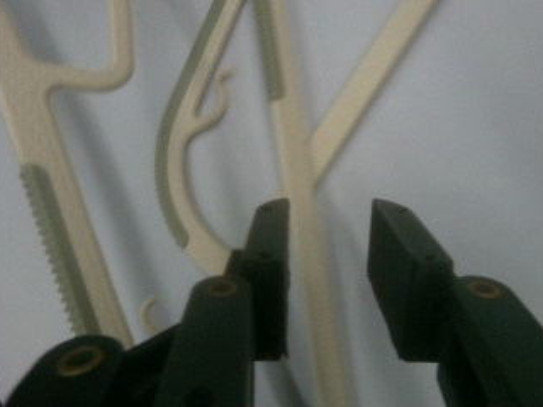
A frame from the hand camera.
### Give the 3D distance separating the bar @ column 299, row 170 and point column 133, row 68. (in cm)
About 9.1 cm.

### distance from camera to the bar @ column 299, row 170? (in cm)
About 14.4 cm.

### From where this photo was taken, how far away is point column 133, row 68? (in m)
About 0.169 m.

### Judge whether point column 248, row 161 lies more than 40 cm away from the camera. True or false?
False.

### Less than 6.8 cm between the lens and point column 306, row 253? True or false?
False.

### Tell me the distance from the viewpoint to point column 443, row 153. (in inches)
About 5.3 in.

